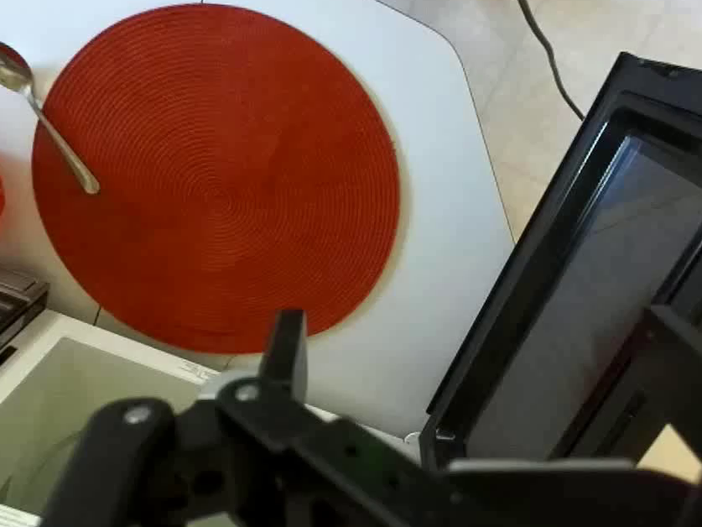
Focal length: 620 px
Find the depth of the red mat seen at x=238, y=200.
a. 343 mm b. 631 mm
b
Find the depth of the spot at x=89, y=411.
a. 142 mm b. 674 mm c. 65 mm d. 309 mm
b
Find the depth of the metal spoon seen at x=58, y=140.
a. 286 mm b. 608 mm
b
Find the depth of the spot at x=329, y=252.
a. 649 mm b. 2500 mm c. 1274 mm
a
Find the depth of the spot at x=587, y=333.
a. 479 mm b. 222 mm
a
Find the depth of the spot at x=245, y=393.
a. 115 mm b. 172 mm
a
